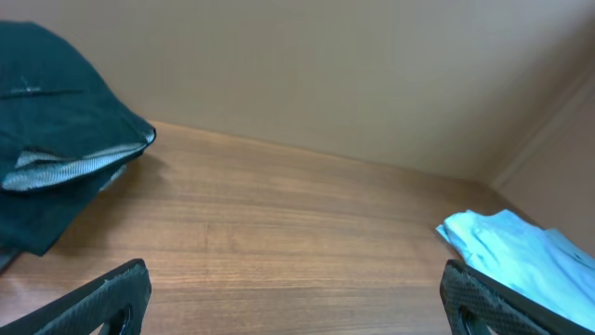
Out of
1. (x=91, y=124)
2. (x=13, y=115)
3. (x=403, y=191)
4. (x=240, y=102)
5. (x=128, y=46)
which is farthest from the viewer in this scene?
(x=403, y=191)

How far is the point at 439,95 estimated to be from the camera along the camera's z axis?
2.380 feet

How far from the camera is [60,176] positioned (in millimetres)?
291

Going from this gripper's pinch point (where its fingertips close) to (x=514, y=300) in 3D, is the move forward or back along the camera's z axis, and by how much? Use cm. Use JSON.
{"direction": "back", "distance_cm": 2.8}

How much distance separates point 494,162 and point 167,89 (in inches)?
37.19

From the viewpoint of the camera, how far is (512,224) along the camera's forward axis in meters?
0.739

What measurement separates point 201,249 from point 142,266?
301mm

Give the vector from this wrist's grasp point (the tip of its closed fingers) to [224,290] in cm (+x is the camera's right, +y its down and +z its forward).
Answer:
(-8.2, 10.5, 24.5)

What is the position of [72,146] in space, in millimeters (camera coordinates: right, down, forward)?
(-237, -23, 313)

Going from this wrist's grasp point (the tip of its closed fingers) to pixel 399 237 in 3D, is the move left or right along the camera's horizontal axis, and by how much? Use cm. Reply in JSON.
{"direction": "right", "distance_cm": 18.8}

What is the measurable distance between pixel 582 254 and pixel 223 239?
0.871 metres

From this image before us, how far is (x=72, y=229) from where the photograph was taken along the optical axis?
334 mm

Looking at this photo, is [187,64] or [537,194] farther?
[537,194]

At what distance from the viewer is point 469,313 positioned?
8.2 centimetres

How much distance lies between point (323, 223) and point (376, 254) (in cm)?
9.9

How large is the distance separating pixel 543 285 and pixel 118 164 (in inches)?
29.71

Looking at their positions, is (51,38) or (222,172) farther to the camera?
(222,172)

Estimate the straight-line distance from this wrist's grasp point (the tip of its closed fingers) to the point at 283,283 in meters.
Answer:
0.304

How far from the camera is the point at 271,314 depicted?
13.23 inches

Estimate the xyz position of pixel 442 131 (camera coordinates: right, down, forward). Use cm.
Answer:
(38.4, -9.8, 80.2)

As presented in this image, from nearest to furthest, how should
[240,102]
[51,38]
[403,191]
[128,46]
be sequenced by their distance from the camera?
[51,38] → [128,46] → [240,102] → [403,191]

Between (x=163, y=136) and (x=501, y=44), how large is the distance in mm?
757

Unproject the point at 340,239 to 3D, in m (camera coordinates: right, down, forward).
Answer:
(0.069, 0.116, 0.492)

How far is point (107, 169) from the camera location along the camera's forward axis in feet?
1.147

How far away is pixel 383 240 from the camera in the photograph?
53.2 centimetres

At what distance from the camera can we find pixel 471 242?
1.980ft

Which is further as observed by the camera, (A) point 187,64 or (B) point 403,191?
(B) point 403,191
